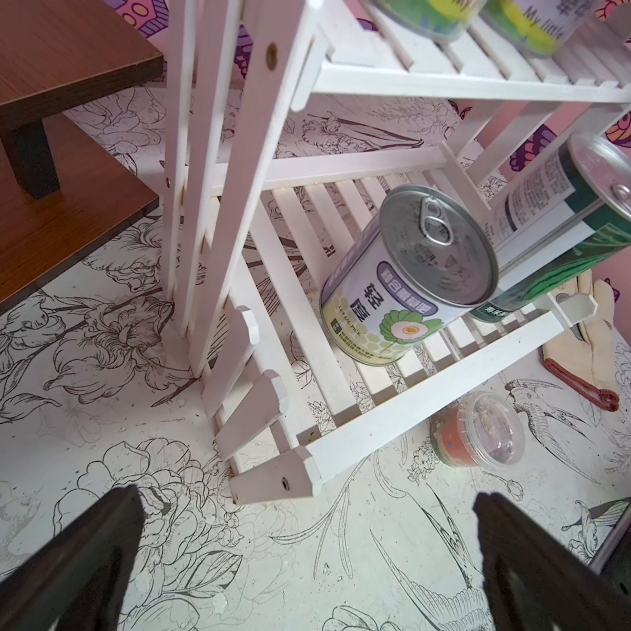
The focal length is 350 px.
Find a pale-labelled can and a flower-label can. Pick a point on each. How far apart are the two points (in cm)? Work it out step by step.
Pale-labelled can: at (582, 202), depth ≈ 20.4 cm
Flower-label can: at (414, 272), depth ≈ 17.2 cm
Gap in the image plane ≈ 11.5 cm
Depth gap = 20.4 - 17.2 = 3.2 cm
Straight-line distance = √(gap in the image plane² + depth gap²) = √(11.5² + 3.2²) = 11.9 cm
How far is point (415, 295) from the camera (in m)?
0.17
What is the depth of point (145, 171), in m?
0.40
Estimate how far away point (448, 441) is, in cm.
35.3
